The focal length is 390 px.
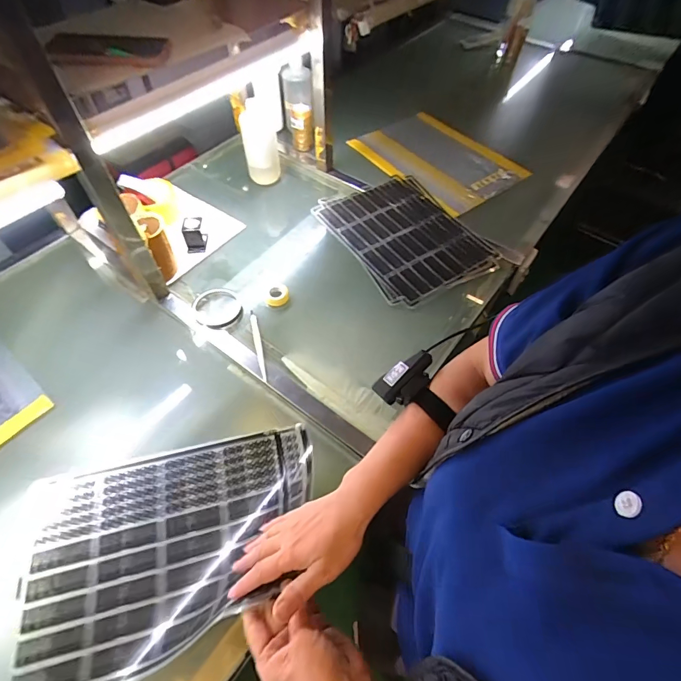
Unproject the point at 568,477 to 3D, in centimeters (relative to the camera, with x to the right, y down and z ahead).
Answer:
(12.1, 7.3, 20.9)

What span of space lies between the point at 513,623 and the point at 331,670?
206 millimetres

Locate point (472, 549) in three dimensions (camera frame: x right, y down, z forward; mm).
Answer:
(80, 127, 239)

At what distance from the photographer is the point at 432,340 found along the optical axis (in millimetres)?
690

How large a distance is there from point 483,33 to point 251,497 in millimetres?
1851

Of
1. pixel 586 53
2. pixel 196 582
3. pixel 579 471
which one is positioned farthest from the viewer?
pixel 586 53

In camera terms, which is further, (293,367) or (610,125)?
(610,125)

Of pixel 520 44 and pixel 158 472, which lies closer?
pixel 158 472

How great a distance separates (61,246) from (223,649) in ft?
2.538

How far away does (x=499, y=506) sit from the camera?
0.234m

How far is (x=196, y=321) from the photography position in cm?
69.6

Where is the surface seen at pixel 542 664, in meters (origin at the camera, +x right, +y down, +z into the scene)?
(0.092, 0.148, 0.180)

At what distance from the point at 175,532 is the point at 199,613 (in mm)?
102

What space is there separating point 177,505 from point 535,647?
0.462 metres

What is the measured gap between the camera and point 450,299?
29.45 inches

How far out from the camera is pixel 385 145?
1.000 meters

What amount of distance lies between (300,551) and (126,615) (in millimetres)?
252

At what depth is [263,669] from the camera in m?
0.349

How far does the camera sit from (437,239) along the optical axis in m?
0.835

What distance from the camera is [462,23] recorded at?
5.019 ft

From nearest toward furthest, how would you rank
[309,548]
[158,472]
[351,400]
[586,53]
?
[309,548] < [158,472] < [351,400] < [586,53]

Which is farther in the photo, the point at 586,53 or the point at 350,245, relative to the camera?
the point at 586,53

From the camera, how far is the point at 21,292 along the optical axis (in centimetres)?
73.0
